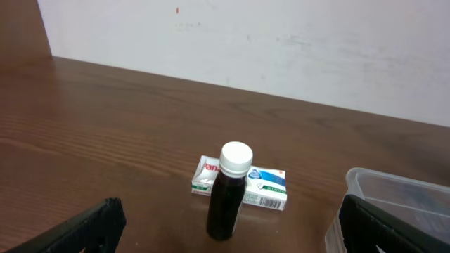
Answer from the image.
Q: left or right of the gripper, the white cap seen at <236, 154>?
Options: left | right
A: right
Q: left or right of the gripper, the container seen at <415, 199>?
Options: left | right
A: right
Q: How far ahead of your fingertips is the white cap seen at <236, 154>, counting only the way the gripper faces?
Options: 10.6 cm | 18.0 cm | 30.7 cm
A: 10.6 cm
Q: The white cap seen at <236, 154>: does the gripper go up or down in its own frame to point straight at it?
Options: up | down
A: down
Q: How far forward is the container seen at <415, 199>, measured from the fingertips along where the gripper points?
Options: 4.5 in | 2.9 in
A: 4.5 in
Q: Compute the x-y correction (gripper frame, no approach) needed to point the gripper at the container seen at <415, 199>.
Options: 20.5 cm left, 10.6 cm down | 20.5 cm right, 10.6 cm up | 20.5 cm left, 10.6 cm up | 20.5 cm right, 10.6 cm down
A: 20.5 cm right, 10.6 cm down
